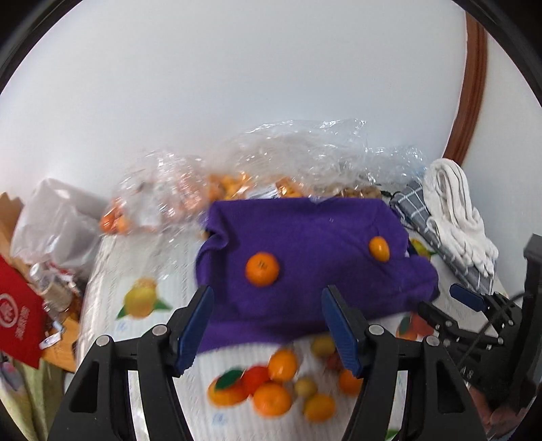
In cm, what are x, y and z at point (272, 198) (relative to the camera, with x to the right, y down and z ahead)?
(0.8, -6.2, 34.5)

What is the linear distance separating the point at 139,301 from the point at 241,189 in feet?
0.782

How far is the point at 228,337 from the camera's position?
0.200 m

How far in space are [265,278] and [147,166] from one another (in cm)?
26.4

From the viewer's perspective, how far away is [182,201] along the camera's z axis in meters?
0.311

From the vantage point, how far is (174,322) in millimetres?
78

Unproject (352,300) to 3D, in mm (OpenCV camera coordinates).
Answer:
(115, 88, 258)

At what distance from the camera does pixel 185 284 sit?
26.5cm

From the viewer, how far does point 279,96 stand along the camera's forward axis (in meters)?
0.329

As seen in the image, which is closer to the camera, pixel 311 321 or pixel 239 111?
pixel 311 321

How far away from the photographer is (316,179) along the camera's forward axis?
14.60 inches

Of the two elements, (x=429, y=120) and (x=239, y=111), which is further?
(x=429, y=120)

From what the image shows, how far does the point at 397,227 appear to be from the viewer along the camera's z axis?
0.328 meters

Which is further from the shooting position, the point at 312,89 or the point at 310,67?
the point at 312,89

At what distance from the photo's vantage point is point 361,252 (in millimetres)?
314

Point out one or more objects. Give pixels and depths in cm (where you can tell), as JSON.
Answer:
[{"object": "red packet", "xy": [17, 315]}, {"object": "purple cloth", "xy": [305, 234], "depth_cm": 33.7}, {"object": "orange", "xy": [263, 269], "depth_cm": 24.9}]

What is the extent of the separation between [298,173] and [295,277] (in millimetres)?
199

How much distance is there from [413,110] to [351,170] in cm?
28.7
